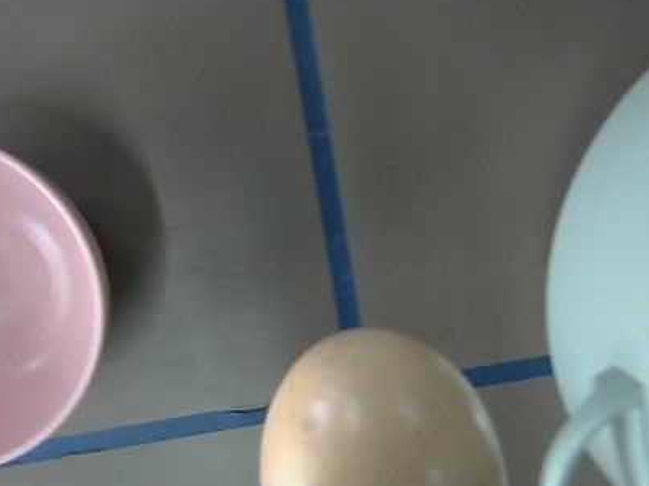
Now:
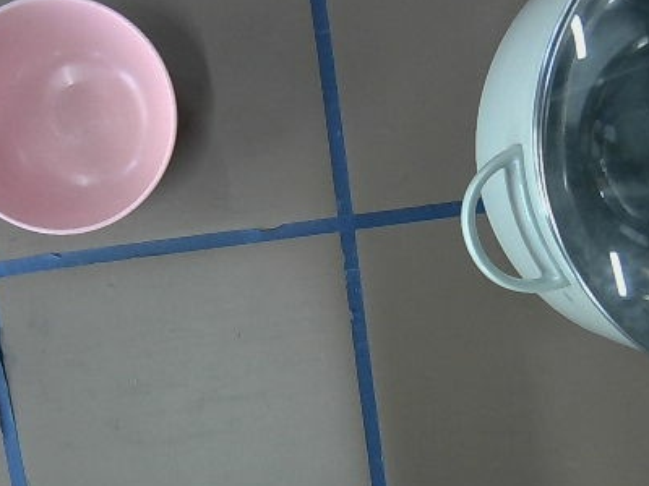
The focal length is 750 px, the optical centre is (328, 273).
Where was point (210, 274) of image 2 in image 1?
[176, 473]
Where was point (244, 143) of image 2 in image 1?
[212, 295]
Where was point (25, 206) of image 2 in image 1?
out of view
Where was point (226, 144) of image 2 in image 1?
[187, 298]
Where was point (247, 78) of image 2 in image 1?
[212, 205]
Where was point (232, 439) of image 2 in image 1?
out of view
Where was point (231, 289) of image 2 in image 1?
out of view
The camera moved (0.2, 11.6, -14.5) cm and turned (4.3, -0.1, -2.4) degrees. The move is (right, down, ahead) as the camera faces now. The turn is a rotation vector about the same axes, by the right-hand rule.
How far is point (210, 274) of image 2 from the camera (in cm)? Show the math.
Same point in image 1: (176, 473)
Lens distortion: small
Without the rotation = (176, 473) rotated by (-4.3, 0.1, 2.4) degrees = (164, 528)
Shift in y = 528 − 274 = 254 px
Pixels from centre = 528 − 273 = 255 px
Depth = (focal length × move down − pixels from centre × move ahead) / shift = (750 × 11.6 − 255 × (-14.5)) / 254 = (8700 − (-3697.5)) / 254 = 12397.5 / 254 = 48.8 cm
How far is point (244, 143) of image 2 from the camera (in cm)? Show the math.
Same point in image 1: (212, 295)
Lens distortion: small
Without the rotation = (212, 295) rotated by (-4.3, 0.1, 2.4) degrees = (211, 347)
Shift in y = 347 − 143 = 204 px
Pixels from centre = 347 − 273 = 74 px
Depth = (focal length × move down − pixels from centre × move ahead) / shift = (750 × 11.6 − 74 × (-14.5)) / 204 = (8700 − (-1073)) / 204 = 9773 / 204 = 47.9 cm
